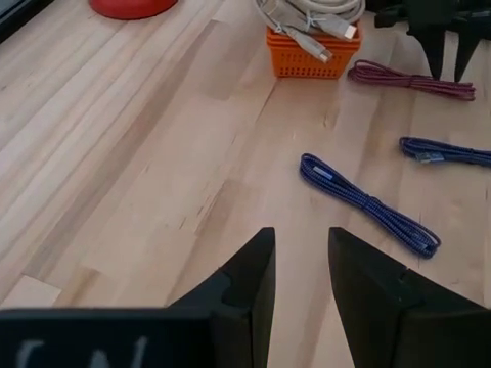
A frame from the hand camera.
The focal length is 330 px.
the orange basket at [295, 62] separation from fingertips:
359 millimetres
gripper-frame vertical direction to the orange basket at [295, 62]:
up
